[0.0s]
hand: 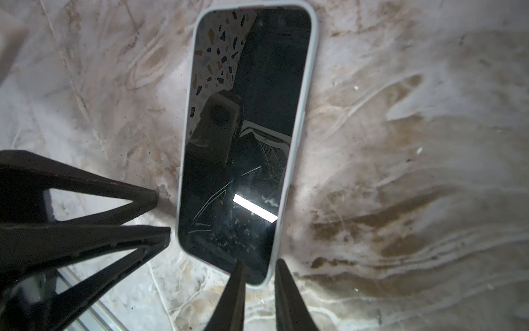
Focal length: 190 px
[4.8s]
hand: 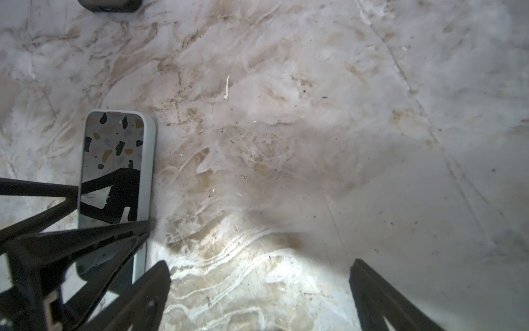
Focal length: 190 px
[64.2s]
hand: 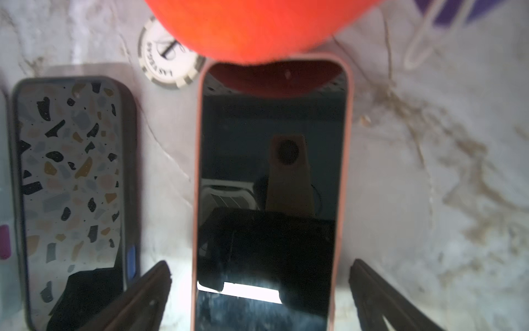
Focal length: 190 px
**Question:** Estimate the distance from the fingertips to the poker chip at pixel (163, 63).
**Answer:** 11.6 cm

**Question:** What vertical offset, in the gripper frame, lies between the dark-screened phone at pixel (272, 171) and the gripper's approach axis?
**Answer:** up: 4.1 cm

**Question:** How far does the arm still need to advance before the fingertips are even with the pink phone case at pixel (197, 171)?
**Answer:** 2.6 cm

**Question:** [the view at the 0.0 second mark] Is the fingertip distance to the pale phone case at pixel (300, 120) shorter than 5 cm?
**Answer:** no

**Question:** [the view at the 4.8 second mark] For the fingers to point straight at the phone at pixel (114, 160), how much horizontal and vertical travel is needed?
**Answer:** left: 12.6 cm, up: 1.8 cm

